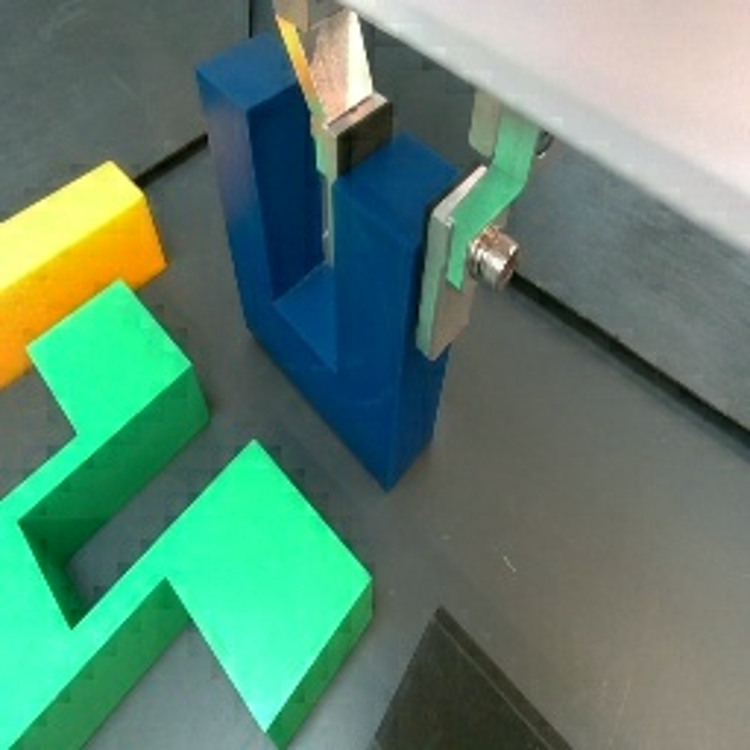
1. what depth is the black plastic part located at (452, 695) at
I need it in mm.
131 mm.
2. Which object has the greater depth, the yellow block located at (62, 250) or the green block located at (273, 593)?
The yellow block.
